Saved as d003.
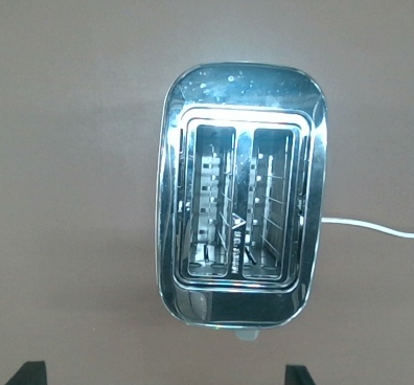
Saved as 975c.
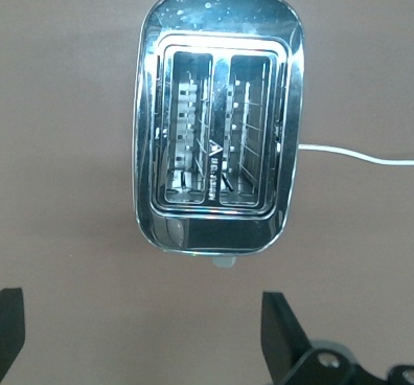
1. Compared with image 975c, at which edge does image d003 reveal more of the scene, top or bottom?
top
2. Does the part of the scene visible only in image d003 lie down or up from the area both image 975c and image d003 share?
up
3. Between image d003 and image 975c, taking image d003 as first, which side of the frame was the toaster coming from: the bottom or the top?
the bottom
